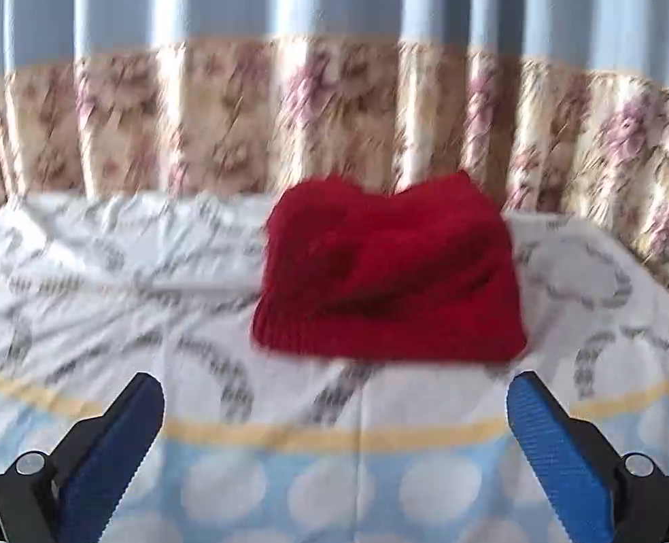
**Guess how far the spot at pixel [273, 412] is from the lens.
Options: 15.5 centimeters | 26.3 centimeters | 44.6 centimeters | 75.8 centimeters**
26.3 centimeters

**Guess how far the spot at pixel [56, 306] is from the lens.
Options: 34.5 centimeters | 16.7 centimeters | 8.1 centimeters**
34.5 centimeters

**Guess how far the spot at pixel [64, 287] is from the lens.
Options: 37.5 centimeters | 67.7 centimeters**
37.5 centimeters

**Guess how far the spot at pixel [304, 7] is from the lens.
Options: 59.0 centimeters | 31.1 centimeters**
59.0 centimeters

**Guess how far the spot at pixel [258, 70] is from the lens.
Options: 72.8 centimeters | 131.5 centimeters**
72.8 centimeters

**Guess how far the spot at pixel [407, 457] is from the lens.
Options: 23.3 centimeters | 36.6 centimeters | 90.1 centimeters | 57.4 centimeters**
23.3 centimeters

